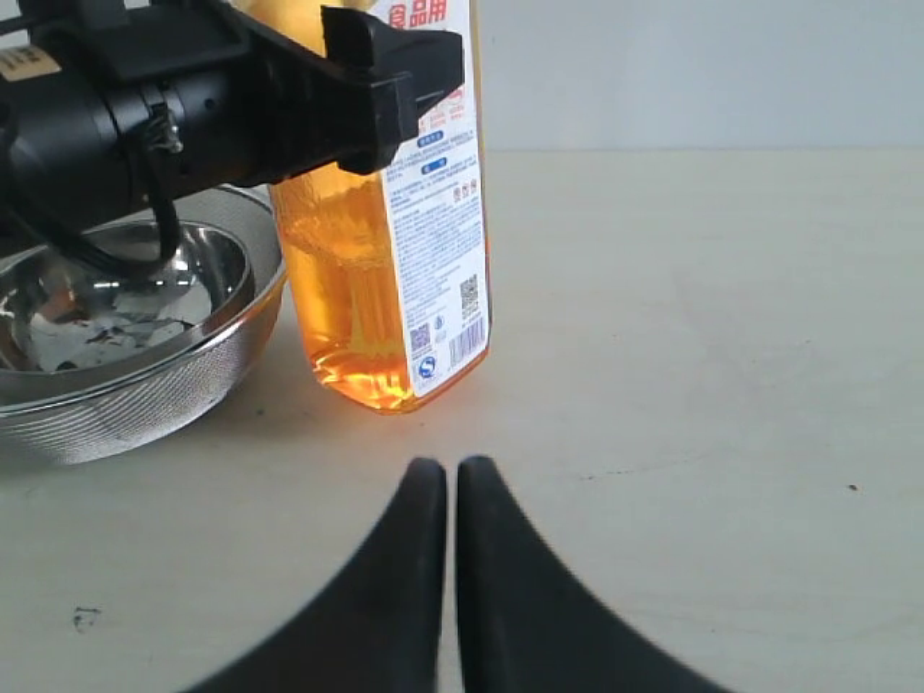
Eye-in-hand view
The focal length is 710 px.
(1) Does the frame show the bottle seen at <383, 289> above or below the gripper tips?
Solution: above
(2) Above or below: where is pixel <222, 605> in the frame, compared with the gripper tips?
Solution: below
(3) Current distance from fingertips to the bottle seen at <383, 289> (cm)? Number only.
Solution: 18.3
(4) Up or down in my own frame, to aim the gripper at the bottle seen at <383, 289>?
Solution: down
